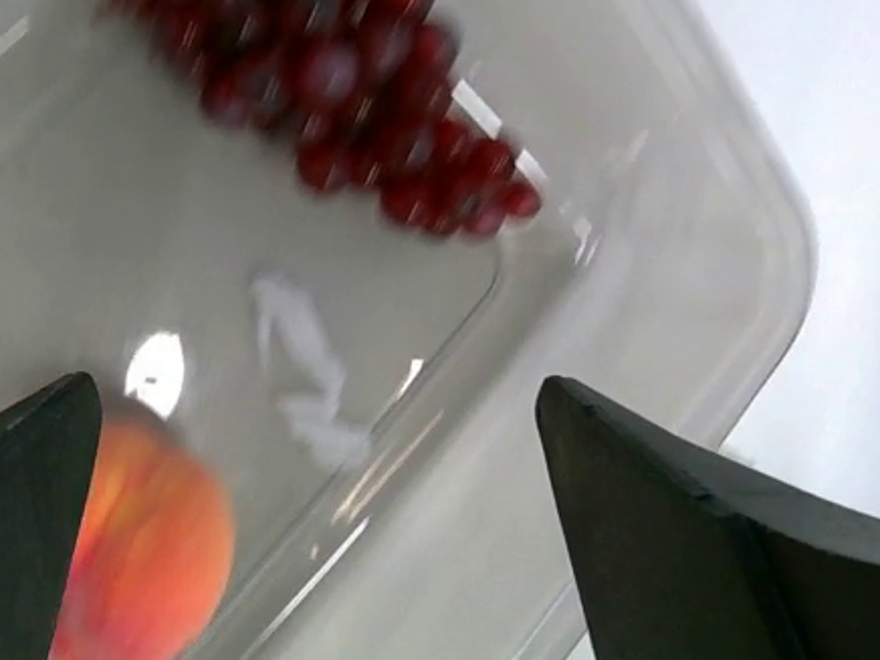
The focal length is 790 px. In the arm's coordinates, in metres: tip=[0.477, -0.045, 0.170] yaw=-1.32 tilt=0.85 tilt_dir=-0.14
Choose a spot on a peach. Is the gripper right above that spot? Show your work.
Peach: pixel (158, 531)
Where the gripper would land: (157, 307)
Error right in the picture ≈ -0.011 m
Error up in the picture ≈ -0.064 m
Picture right, in the arm's axes = (cos(yaw), sin(yaw)) = (cos(-1.32), sin(-1.32)) = (0.248, -0.969)
Picture up, in the arm's axes = (-sin(yaw), cos(yaw)) = (0.969, 0.248)
Move = error right × picture right + error up × picture up = -0.011 × (0.248, -0.969) + (-0.064) × (0.969, 0.248) = (-0.065, -0.005) m
Goal = tip + move = (0.477, -0.045) + (-0.065, -0.005) = (0.412, -0.050) m
Length of the move = √((-0.065)² + (-0.005)²) = 0.065 m
Lined up (within 0.02 m)? 0.065 ≥ 0.02, so no
